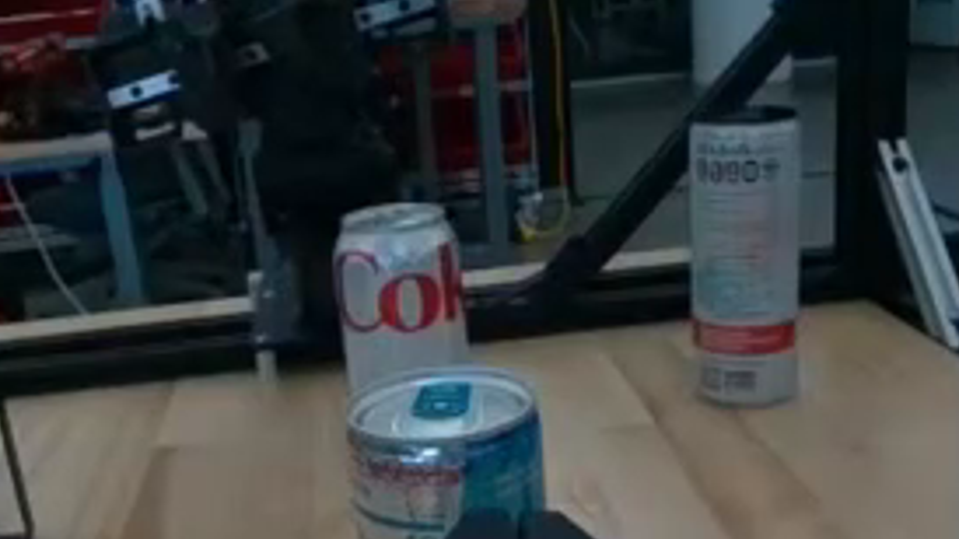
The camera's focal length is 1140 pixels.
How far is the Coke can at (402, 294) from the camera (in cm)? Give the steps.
True span ≈ 6.5 cm
Edge pixels: (337, 304), (461, 286)
Apparent span = sqrt((461 - 337)^2 + (304 - 286)^2) = 125 px
Depth = focal length * true span / apparent span = 1140 * 6.5 / 125 = 59.3 cm
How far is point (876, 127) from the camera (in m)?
0.742
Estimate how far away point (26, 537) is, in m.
0.551
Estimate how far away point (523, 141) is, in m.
3.934
